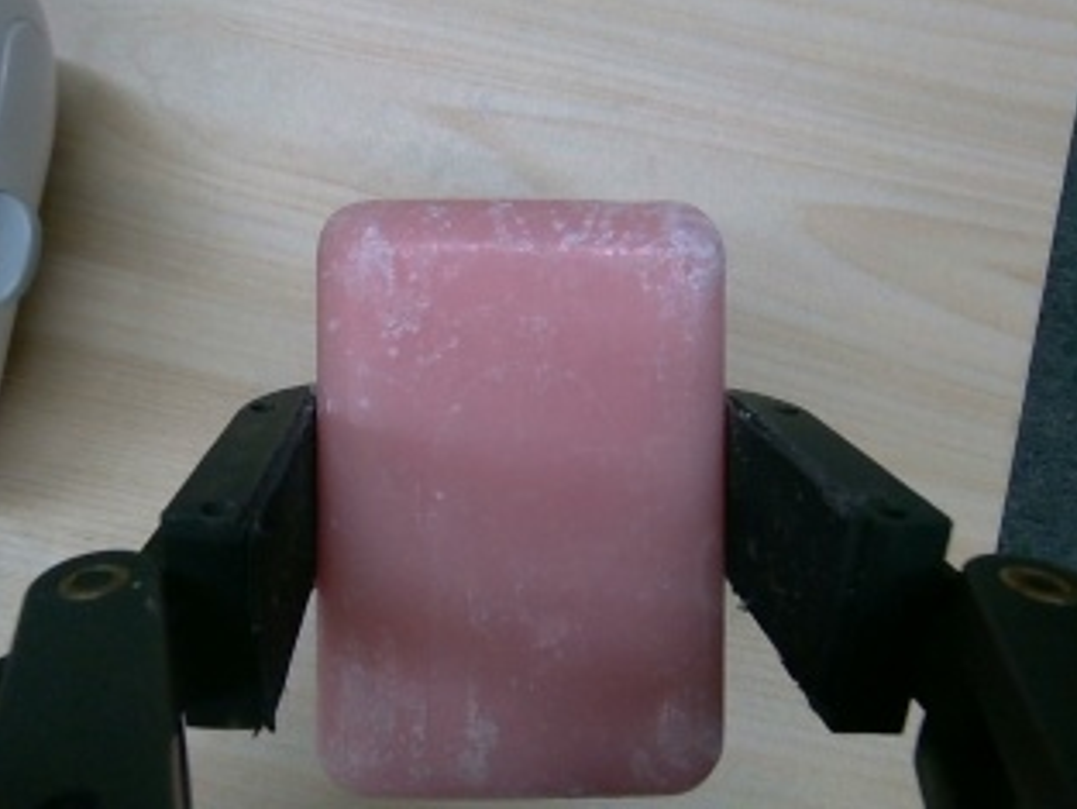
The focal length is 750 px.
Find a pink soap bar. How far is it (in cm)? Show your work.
Location: (524, 314)
Edge pixels: (321, 499), (720, 499)
Size in the image = 720 - 321 = 399 px
Physical size ≈ 4.4 cm
Depth = focal length × physical size / size in the image = 750 × 4.4 / 399 = 8.3 cm
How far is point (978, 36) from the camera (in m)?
0.172
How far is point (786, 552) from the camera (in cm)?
7.7
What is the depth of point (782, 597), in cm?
7.8
